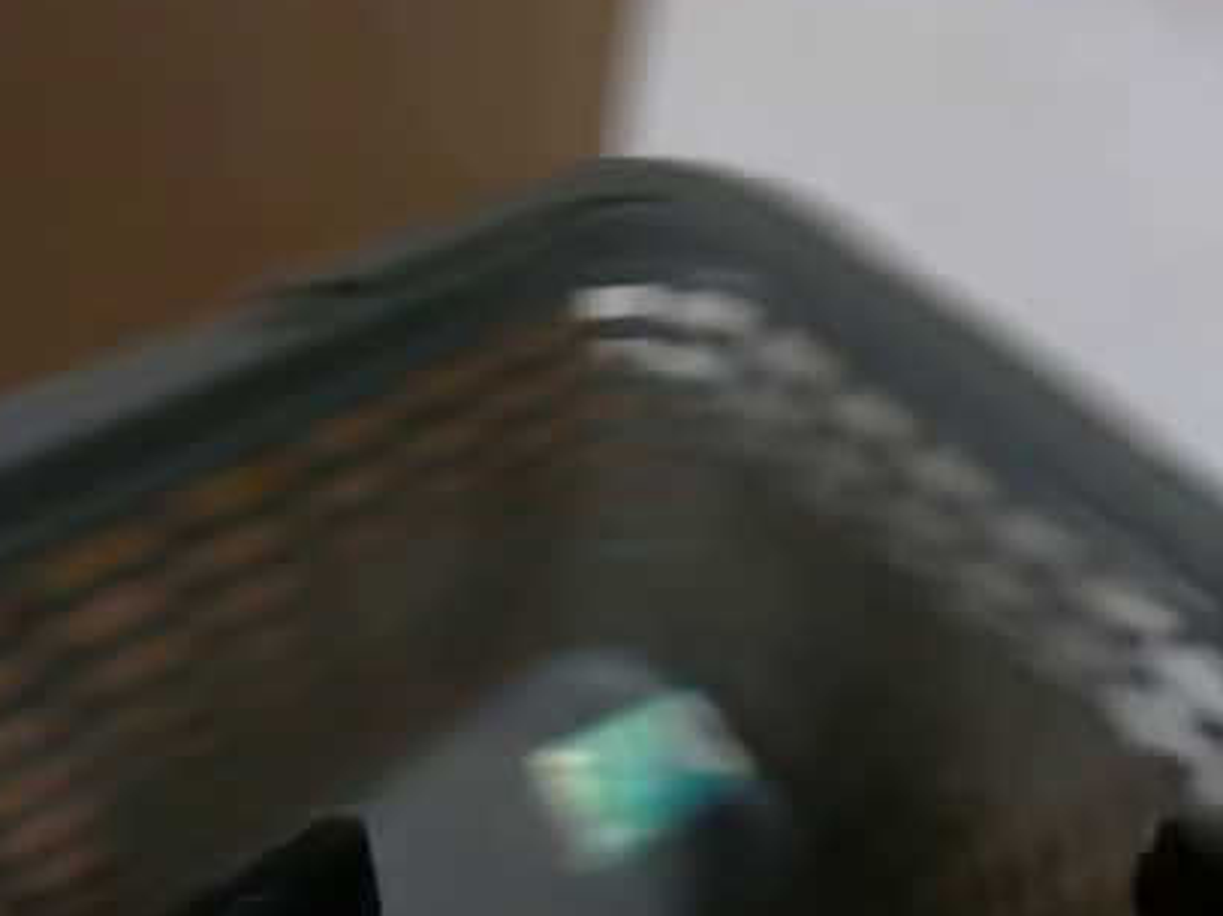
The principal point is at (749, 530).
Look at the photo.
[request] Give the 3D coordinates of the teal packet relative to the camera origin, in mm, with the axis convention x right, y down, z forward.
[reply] (-52, 112, 453)
